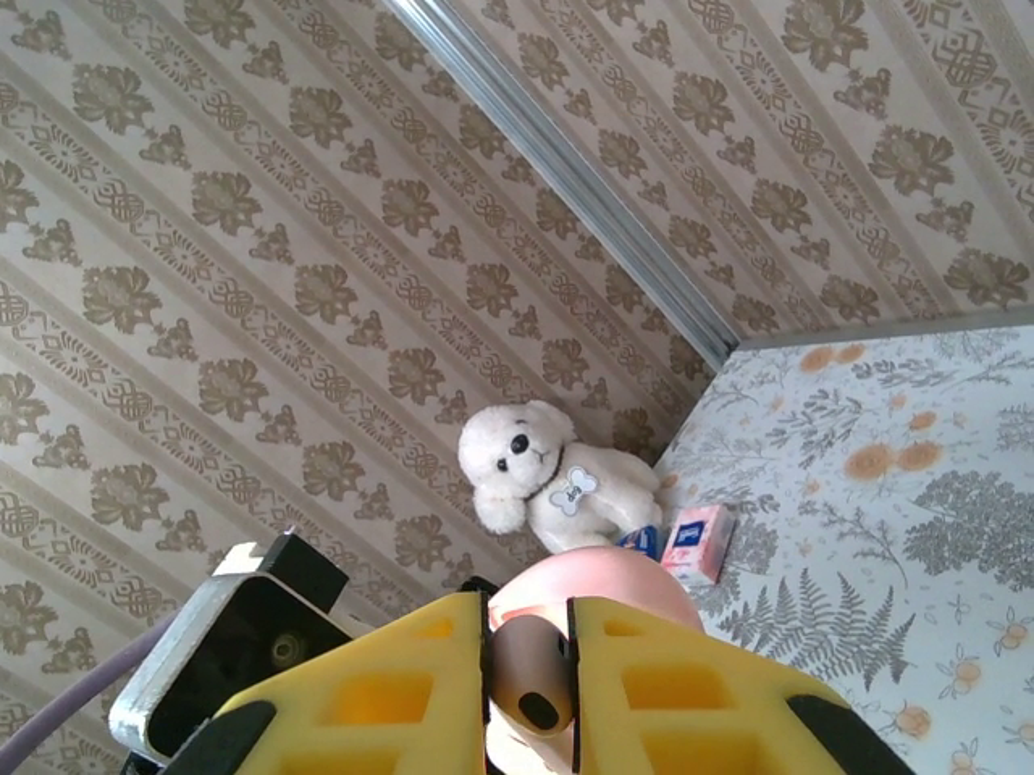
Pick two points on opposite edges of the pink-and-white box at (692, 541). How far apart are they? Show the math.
Real span ≈ 5.4 cm
Opposite edges: (670, 535), (726, 552)
Span in pixels = √((726 − 670)² + (552 − 535)²) = 59 px
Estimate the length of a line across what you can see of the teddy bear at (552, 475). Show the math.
Real span ≈ 20.1 cm
Opposite edges: (474, 485), (646, 464)
Span in pixels = √((646 − 474)² + (485 − 464)²) = 173 px
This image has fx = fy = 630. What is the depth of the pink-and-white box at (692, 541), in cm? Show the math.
Depth = focal length × real span ÷ span in pixels = 630 × 5.4 ÷ 59 = 57.7 cm
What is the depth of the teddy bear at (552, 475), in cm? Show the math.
Depth = focal length × real span ÷ span in pixels = 630 × 20.1 ÷ 173 = 73.2 cm
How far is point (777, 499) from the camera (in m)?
0.59
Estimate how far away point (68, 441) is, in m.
0.59
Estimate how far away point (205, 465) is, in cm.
64.2
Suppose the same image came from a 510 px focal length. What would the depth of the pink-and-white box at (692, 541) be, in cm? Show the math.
Depth = focal length × real span ÷ span in pixels = 510 × 5.4 ÷ 59 = 46.7 cm
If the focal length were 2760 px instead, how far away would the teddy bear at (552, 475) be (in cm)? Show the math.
Depth = focal length × real span ÷ span in pixels = 2760 × 20.1 ÷ 173 = 320.7 cm
